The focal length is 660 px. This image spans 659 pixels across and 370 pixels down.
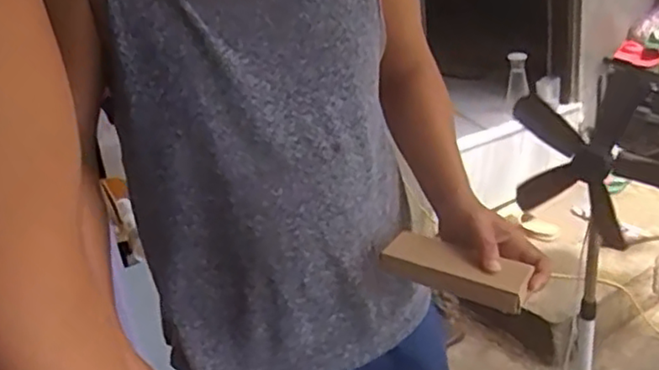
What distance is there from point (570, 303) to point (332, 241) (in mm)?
1378

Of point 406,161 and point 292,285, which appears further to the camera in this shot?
point 406,161

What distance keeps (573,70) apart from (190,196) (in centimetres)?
232.2

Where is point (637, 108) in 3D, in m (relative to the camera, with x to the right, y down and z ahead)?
(1.242, -0.310, 2.668)

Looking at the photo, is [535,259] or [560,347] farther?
[560,347]

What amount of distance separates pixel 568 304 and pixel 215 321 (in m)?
1.39

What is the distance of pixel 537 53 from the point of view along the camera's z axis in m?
2.78

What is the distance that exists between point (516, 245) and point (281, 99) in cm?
30.2

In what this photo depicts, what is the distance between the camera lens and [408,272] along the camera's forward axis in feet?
2.36

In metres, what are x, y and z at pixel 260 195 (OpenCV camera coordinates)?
(-0.075, 0.011, 0.712)

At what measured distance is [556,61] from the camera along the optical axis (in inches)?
107.51

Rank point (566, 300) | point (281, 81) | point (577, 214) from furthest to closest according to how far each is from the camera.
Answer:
1. point (577, 214)
2. point (566, 300)
3. point (281, 81)

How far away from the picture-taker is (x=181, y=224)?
2.486ft

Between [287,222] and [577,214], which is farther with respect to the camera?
[577,214]

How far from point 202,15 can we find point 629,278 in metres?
1.79

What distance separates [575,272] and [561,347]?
0.993ft

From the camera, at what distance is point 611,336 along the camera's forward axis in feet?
6.84

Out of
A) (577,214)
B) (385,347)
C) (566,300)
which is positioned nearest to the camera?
(385,347)

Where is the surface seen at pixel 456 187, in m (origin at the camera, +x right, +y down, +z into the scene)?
(0.156, 0.004, 0.812)

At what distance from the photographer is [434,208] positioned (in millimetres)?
844

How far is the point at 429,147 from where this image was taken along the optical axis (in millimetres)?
859

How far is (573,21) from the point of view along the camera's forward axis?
253.5 cm

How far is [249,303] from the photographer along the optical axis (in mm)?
765
